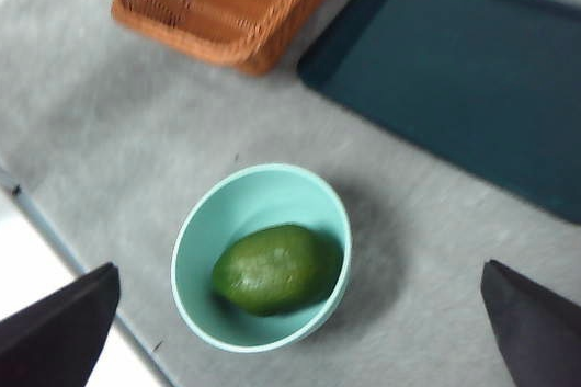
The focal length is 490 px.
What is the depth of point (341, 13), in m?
0.453
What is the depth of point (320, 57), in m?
0.437
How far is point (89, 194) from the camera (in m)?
0.449
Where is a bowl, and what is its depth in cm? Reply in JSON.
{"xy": [205, 231], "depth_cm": 33.9}
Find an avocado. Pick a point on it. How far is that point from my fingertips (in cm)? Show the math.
Where the fingertips would meet: at (304, 277), depth ≈ 12.3 cm
Avocado: at (272, 269), depth ≈ 30.1 cm
Ahead = object depth - fingertip depth = 30.1 - 12.3 = 17.8 cm
Right of the fingertips ≈ -1.8 cm
Down from the fingertips ≈ 3.8 cm
Straight-line distance = √(ahead² + right² + down²) = √(17.8² + (-1.8)² + 3.8²) = 18.3 cm
